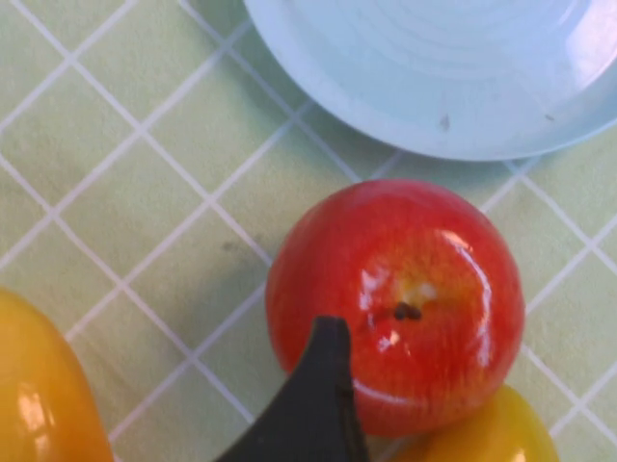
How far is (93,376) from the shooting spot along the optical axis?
23.0cm

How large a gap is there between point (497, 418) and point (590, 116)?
11.7 cm

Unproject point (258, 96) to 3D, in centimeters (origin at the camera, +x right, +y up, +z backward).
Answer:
(-1.9, 5.7, -23.5)

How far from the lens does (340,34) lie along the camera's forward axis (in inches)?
9.16

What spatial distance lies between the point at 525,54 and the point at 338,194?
0.339 ft

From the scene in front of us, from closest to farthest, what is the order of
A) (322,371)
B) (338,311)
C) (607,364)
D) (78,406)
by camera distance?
(322,371) < (338,311) < (78,406) < (607,364)

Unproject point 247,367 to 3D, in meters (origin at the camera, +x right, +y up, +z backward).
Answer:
(-0.023, -0.050, -0.228)

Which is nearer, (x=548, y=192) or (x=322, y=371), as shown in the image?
(x=322, y=371)

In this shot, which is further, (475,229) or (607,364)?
(607,364)

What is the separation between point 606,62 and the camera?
226 millimetres

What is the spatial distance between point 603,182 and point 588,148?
0.047 ft

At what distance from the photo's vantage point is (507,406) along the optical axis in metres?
0.194

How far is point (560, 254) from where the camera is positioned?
229mm

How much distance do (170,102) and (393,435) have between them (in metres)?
0.152

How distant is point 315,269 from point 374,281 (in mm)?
18

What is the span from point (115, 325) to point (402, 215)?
125mm

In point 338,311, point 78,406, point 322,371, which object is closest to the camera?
point 322,371

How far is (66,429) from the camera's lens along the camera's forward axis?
19.0cm

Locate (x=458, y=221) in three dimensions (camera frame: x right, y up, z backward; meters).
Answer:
(0.047, 0.005, -0.178)

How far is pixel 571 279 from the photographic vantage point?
0.229 m

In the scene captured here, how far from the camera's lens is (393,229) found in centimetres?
17.3

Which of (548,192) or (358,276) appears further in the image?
(548,192)

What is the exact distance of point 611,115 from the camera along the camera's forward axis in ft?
0.706
